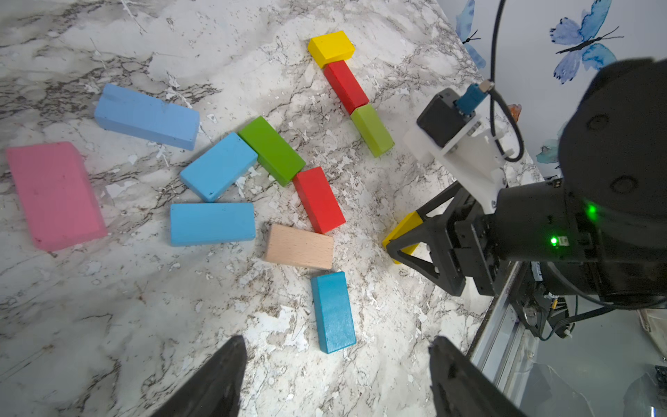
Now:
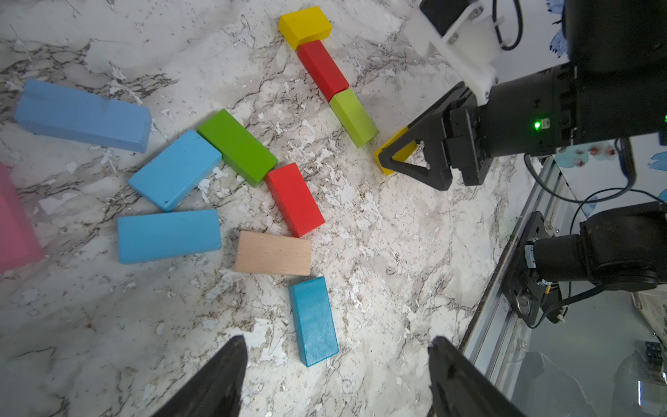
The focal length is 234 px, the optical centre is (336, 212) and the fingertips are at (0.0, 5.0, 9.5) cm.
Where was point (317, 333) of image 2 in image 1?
[337, 323]
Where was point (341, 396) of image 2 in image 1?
[356, 387]
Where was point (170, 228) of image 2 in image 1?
[213, 216]
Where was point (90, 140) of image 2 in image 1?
[150, 136]
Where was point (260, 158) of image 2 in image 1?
[290, 160]
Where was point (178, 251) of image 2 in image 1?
[217, 238]
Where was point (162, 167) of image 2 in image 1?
[207, 164]
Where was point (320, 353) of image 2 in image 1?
[339, 341]
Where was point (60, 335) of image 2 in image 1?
[116, 304]
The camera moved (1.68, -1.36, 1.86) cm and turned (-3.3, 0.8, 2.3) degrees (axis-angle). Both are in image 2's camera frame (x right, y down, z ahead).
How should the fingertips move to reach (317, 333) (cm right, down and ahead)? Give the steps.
Match in image 1: (337, 323)
Lens distortion: small
With the camera's turn undone = (337, 323) rotated by (3.3, -0.8, -2.3) degrees = (338, 307)
Parallax in y = 307 − 333 = -26 px
Pixels from centre = 307 − 212 = 95 px
Depth = (focal length × move down − pixels from centre × move ahead) / parallax = (234 × (-1.36) − 95 × 1.86) / (-26) = (-318.24 − 176.7) / (-26) = -494.94 / (-26) = 19.0 cm
Right of the camera ≈ -1.5 cm
Down from the camera ≈ 9.2 cm
Offset = (right, down, depth) − fingertips = (-1.5, 9.2, 19.0) − (0.0, 5.0, 9.5) = (-1.5, 4.2, 9.5) cm
Is that point where the fingertips would close? no
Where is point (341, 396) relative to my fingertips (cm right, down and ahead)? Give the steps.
Match in image 1: (356, 387)
Lens distortion: small
With the camera's turn undone = (356, 387) rotated by (3.3, -0.8, -2.3) degrees = (358, 366)
Parallax in y = 366 − 396 = -30 px
Pixels from centre = 366 − 212 = 154 px
Depth = (focal length × move down − pixels from centre × move ahead) / parallax = (234 × (-1.36) − 154 × 1.86) / (-30) = (-318.24 − 286.44) / (-30) = -604.68 / (-30) = 20.2 cm
Right of the camera ≈ 0.4 cm
Down from the camera ≈ 14.9 cm
Offset = (right, down, depth) − fingertips = (0.4, 14.9, 20.2) − (0.0, 5.0, 9.5) = (0.4, 9.9, 10.7) cm
Is that point where the fingertips would close? no
